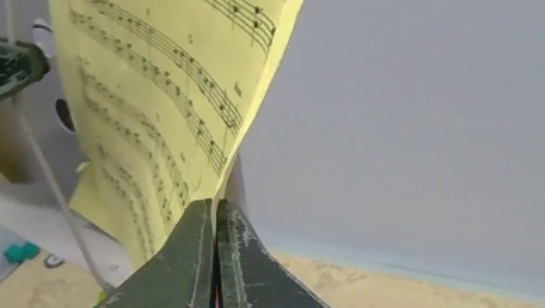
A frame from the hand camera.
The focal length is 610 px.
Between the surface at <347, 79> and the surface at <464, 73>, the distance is 14.7 cm.
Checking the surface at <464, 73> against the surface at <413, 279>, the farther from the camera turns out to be the surface at <413, 279>.
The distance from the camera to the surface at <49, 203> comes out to 34.5 cm.
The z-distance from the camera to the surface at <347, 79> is 81.4 cm.
